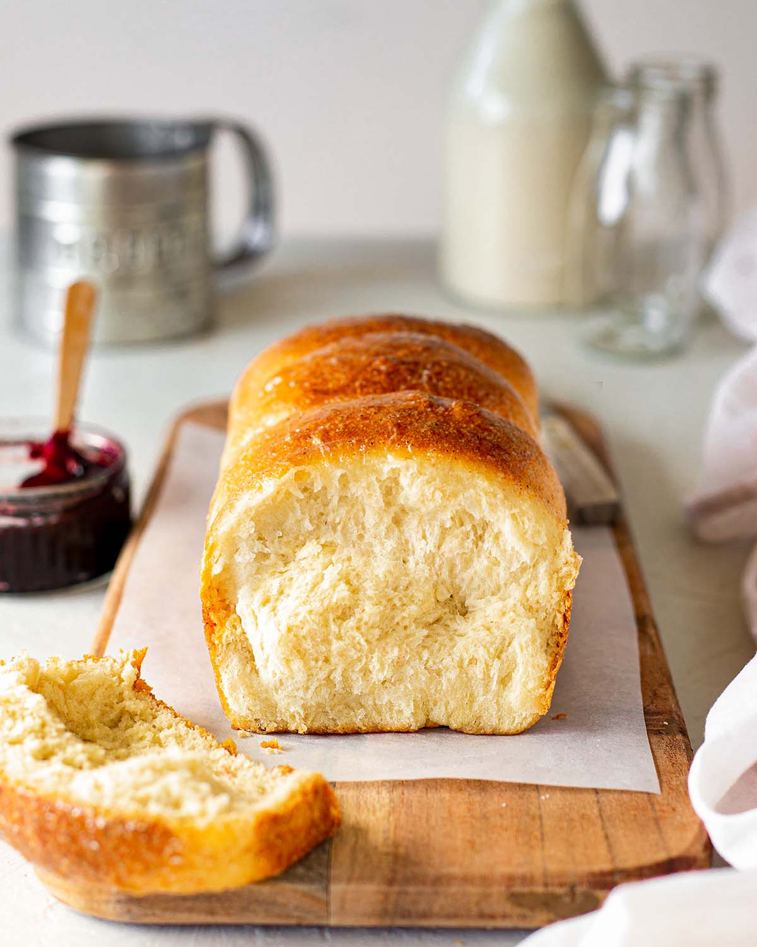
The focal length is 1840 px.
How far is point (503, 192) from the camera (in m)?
0.968
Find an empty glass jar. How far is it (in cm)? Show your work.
Position in the image: (639, 221)
Endpoints: (634, 354), (643, 73)
Apparent size = sqrt((643 - 634)**2 + (354 - 73)**2) = 281 px
Physical size ~ 14.3 cm
Depth = focal length * physical size / apparent size = 1840 * 14.3 / 281 = 93.6 cm
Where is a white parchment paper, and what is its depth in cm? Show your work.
Position in the image: (426, 754)
Endpoints: (127, 591), (645, 735)
Apparent size = sqrt((645 - 127)**2 + (735 - 591)**2) = 538 px
Physical size ~ 17.8 cm
Depth = focal length * physical size / apparent size = 1840 * 17.8 / 538 = 60.9 cm
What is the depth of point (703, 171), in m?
0.922
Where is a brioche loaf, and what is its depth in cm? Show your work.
Position in the image: (385, 541)
Endpoints: (365, 319), (399, 728)
Apparent size = sqrt((399 - 365)**2 + (728 - 319)**2) = 410 px
Physical size ~ 13.0 cm
Depth = focal length * physical size / apparent size = 1840 * 13.0 / 410 = 58.3 cm
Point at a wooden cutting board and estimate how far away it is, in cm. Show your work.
Position in the image: (456, 820)
Endpoints: (40, 872), (688, 797)
Apparent size = sqrt((688 - 40)**2 + (872 - 797)**2) = 652 px
Physical size ~ 18.7 cm
Depth = focal length * physical size / apparent size = 1840 * 18.7 / 652 = 52.8 cm
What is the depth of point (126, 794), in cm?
51.7
